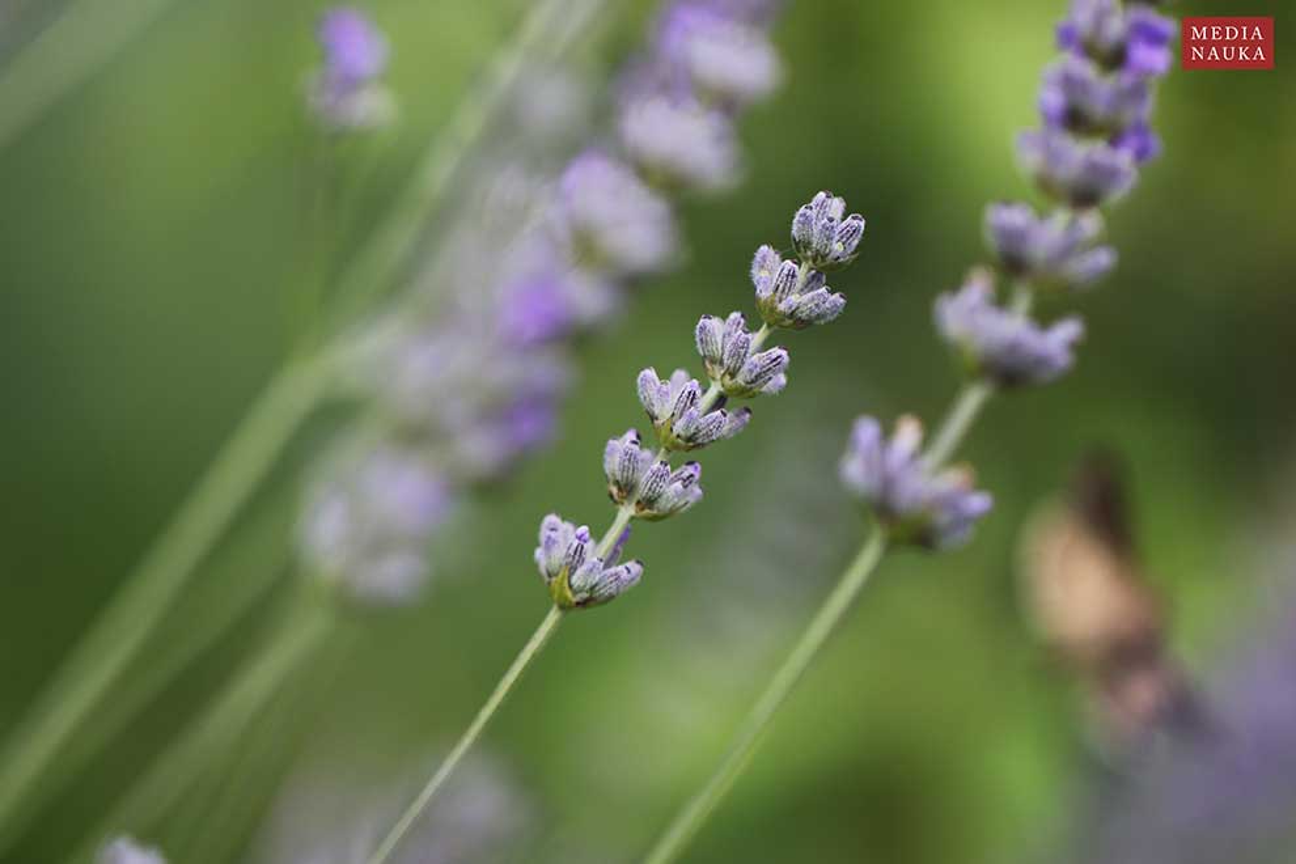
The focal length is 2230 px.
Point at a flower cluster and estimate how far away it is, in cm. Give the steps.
Position in the image: (693, 416)
Edge pixels: (555, 601), (842, 200)
Apparent size = sqrt((842 - 555)^2 + (601 - 200)^2) = 493 px
Physical size ≈ 4.7 cm
Distance = focal length * physical size / apparent size = 2230 * 4.7 / 493 = 21.3 cm
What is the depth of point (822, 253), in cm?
20.8
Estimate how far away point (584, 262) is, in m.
0.30
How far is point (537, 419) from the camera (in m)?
0.31
